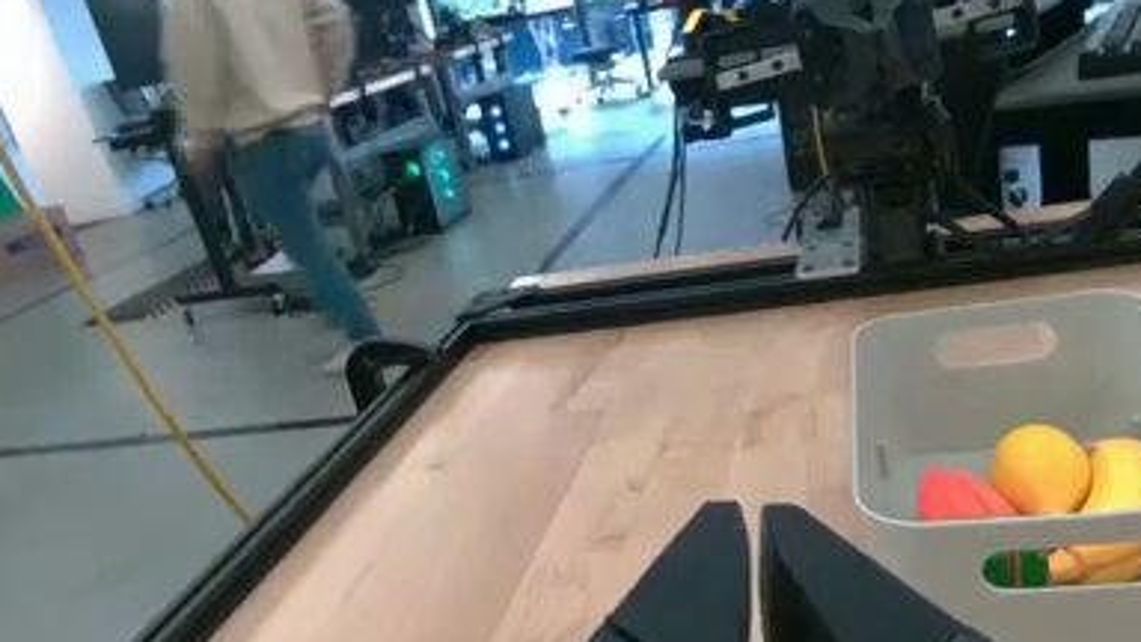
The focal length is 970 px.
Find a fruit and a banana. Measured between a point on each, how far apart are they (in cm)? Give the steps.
Fruit: at (1041, 468), depth ≈ 41.6 cm
Banana: at (1133, 482), depth ≈ 40.0 cm
Offset in the image plane ≈ 3.3 cm
Depth offset = 41.6 - 40.0 = 1.6 cm
Total distance = √(offset in the image plane² + depth offset²) = √(3.3² + 1.6²) = 3.7 cm
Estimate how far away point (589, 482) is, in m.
0.559
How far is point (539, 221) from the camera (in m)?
4.561
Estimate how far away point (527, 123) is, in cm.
530.3
